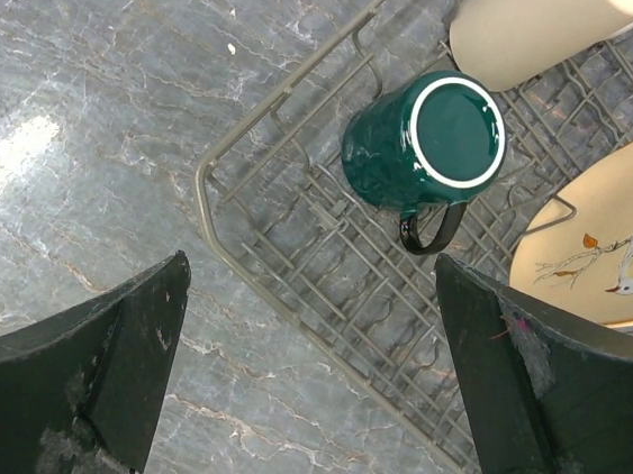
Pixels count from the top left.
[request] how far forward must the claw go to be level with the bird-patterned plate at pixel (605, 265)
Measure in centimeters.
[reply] 8.9
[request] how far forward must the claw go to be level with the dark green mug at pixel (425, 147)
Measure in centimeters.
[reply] 11.4
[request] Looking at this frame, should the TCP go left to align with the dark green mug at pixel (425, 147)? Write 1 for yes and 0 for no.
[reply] 0
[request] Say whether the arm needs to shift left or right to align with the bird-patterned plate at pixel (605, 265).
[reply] right
